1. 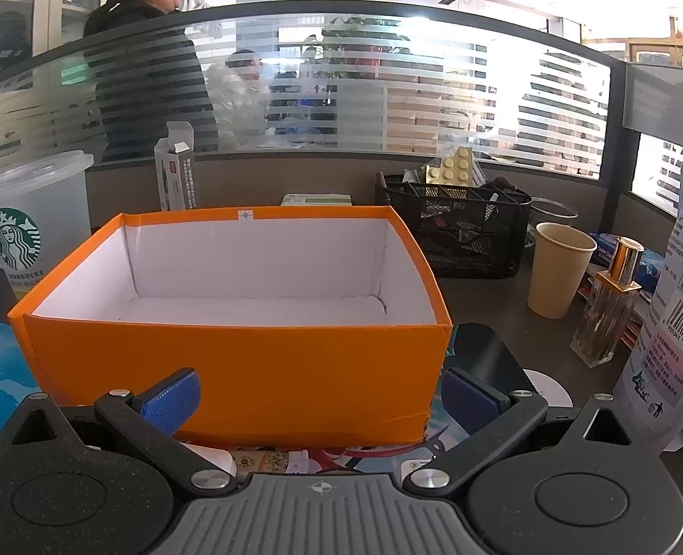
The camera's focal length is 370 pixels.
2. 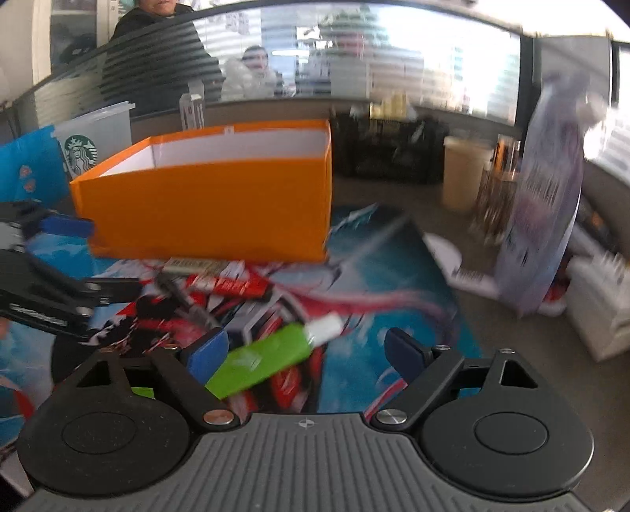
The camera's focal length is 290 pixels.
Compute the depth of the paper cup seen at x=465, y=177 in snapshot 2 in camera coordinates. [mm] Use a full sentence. Measured from the camera, the paper cup seen at x=465, y=177 in snapshot 2 is 349 mm away.
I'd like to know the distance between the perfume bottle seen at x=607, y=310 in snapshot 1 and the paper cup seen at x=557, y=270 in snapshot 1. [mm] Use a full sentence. Measured point to point, the perfume bottle seen at x=607, y=310 in snapshot 1 and the paper cup seen at x=557, y=270 in snapshot 1 are 79 mm apart.
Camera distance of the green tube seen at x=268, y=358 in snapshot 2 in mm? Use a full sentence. The distance from the camera to the green tube seen at x=268, y=358 in snapshot 2 comes out to 174 mm.
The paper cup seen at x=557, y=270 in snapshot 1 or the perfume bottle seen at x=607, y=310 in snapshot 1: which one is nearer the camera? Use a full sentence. Of the two, the paper cup seen at x=557, y=270 in snapshot 1 and the perfume bottle seen at x=607, y=310 in snapshot 1, the one nearest the camera is the perfume bottle.
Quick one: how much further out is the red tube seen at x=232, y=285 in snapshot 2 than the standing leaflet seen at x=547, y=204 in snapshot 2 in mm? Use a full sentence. Compared with the standing leaflet seen at x=547, y=204 in snapshot 2, the red tube seen at x=232, y=285 in snapshot 2 is farther from the lens by 88 mm.
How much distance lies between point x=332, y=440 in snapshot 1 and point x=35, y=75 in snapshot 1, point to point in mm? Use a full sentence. The actual distance between point x=332, y=440 in snapshot 1 and point x=35, y=75 in snapshot 1 is close to 697 mm.
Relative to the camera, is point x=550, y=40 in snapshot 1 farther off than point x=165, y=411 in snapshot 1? yep
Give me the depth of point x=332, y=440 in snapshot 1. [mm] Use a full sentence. As far as I can tell, point x=332, y=440 in snapshot 1 is 225 mm from the camera.
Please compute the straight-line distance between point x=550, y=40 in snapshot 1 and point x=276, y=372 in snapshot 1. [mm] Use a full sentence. Point x=276, y=372 in snapshot 1 lies at a distance from point x=550, y=40 in snapshot 1 of about 575 mm.
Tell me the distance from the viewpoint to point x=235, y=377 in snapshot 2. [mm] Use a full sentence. Point x=235, y=377 in snapshot 2 sits 166 mm from the camera.
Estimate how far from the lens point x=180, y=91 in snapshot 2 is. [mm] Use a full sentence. The image puts point x=180, y=91 in snapshot 2 at a depth of 513 mm.
